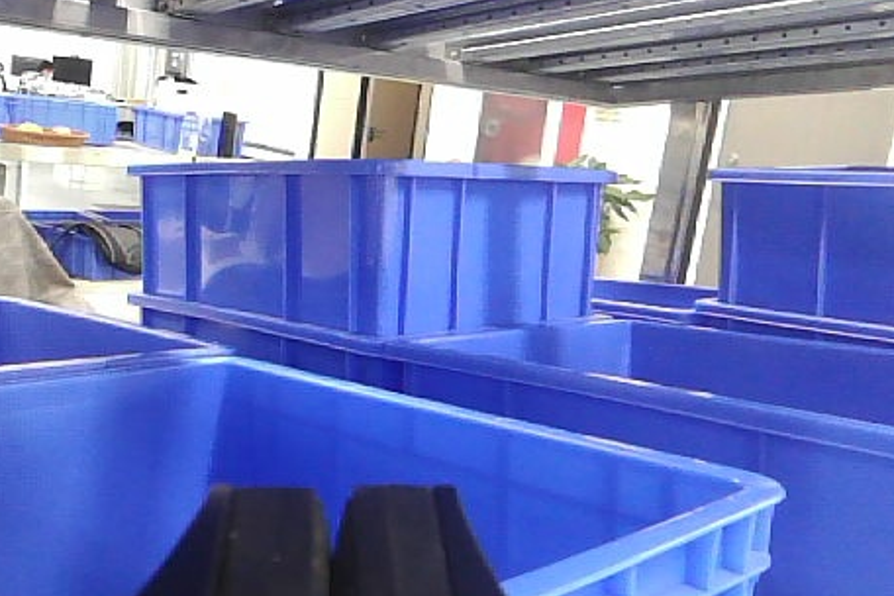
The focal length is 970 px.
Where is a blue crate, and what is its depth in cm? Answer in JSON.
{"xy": [371, 248], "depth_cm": 81.9}
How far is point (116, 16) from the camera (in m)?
1.018
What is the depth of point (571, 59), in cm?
132.4
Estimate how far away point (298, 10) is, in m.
1.112
